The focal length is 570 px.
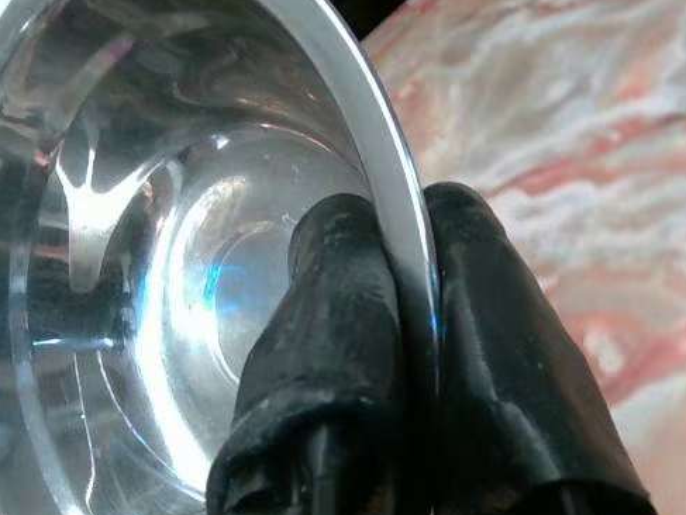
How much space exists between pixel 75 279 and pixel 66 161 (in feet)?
0.103

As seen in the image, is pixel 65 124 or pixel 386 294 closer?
pixel 386 294

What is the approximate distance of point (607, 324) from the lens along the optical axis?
23.6 centimetres

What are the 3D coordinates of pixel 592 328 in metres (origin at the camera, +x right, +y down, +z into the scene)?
(0.109, 0.031, 0.240)

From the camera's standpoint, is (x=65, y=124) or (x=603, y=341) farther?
(x=603, y=341)

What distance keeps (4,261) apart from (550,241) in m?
0.235

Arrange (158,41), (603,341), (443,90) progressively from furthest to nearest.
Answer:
(443,90)
(603,341)
(158,41)

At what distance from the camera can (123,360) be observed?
0.155m

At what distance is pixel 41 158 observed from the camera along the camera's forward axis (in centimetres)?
14.7

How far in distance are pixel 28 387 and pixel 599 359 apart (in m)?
0.205

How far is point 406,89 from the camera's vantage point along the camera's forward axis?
518 millimetres

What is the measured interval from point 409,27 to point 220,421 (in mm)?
585

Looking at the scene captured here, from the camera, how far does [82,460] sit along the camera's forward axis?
0.481 feet

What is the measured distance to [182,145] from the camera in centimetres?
14.4

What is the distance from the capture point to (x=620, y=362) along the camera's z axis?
223 mm

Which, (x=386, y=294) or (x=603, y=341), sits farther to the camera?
(x=603, y=341)

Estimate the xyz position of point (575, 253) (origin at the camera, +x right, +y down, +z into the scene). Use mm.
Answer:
(114, -2, 271)

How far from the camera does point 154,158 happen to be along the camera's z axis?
147mm

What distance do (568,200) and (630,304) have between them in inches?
3.11

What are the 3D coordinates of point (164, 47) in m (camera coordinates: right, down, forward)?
(-0.037, -0.044, 0.123)

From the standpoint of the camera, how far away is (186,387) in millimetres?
148

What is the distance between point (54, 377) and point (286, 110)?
96 mm

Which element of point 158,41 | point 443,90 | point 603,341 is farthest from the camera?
point 443,90
